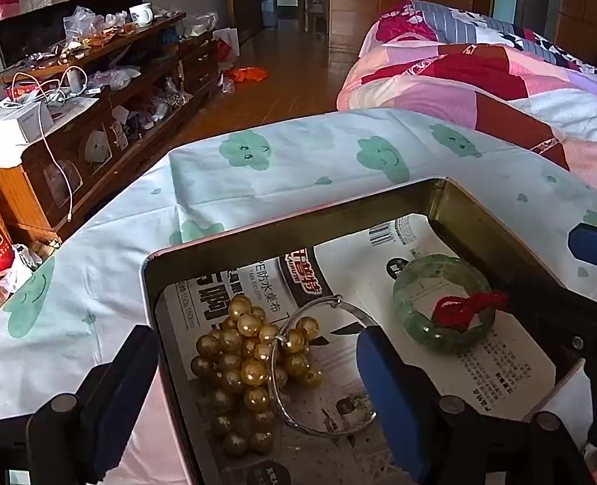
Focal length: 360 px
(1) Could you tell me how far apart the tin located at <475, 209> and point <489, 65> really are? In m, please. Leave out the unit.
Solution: 0.714
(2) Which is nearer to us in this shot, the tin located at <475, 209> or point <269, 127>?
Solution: tin located at <475, 209>
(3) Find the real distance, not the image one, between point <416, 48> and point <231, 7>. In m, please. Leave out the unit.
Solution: 2.436
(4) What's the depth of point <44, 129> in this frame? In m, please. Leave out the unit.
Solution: 0.770
